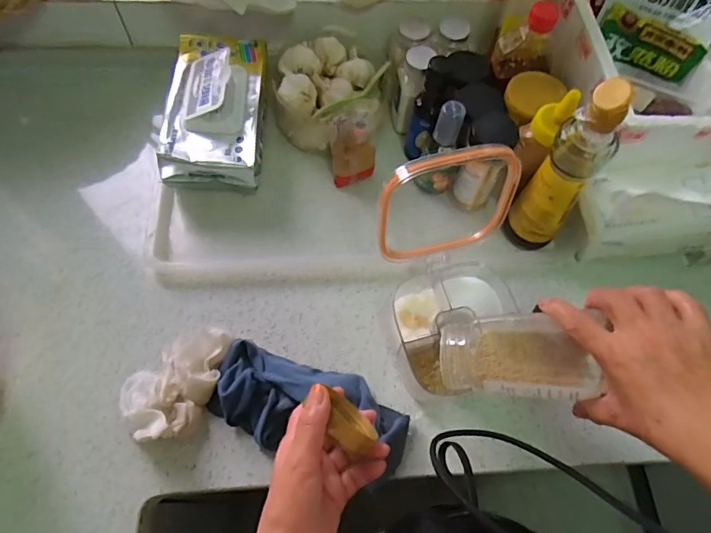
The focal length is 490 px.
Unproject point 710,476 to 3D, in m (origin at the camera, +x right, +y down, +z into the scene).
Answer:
(0.216, 0.128, 0.296)

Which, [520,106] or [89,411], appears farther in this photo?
[520,106]

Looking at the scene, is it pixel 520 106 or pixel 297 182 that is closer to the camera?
pixel 520 106

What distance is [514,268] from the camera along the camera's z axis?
2.146 ft

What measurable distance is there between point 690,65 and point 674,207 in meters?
0.18

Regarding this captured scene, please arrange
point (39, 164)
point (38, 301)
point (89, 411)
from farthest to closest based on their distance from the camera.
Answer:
point (39, 164), point (38, 301), point (89, 411)

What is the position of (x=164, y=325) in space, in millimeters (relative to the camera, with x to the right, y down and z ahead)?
(-223, 69, 569)

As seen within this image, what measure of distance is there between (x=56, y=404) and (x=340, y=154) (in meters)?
0.43

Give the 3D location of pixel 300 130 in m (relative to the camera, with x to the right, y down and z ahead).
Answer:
(-0.075, -0.184, 0.661)

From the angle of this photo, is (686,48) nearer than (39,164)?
Yes

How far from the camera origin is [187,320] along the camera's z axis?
1.878 feet

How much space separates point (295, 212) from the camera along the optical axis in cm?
63.7

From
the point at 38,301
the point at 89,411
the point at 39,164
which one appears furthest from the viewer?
the point at 39,164

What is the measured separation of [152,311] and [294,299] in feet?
0.55

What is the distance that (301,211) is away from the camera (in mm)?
636

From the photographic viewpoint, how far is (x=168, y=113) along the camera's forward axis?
23.90 inches

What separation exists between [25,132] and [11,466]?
444 millimetres

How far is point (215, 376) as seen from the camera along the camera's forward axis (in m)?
0.52

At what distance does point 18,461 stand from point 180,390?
0.17 meters

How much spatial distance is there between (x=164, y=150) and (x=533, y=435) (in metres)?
0.54

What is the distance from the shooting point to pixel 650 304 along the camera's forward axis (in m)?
0.36

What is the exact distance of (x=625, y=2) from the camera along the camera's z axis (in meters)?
0.60

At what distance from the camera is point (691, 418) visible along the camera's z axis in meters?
0.31
